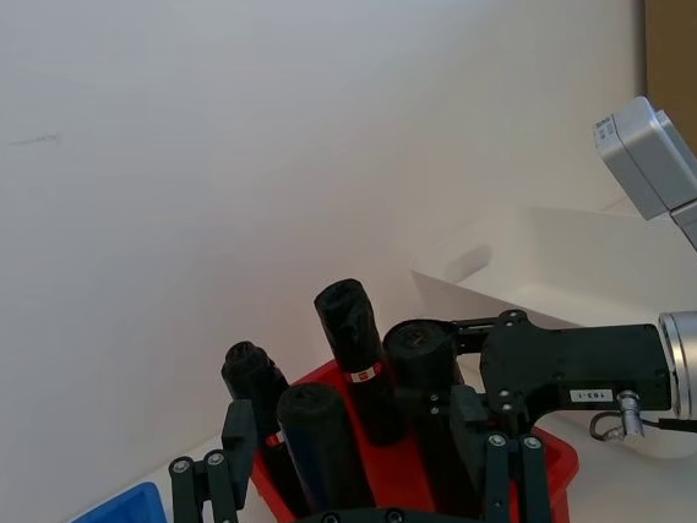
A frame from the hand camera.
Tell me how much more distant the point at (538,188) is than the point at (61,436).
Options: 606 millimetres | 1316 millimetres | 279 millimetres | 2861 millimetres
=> 279 millimetres
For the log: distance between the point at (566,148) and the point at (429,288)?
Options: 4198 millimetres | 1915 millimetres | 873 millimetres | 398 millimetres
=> 398 millimetres
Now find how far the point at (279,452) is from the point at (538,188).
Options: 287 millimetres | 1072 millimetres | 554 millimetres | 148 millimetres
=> 554 millimetres
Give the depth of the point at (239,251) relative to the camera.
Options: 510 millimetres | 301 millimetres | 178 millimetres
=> 510 millimetres
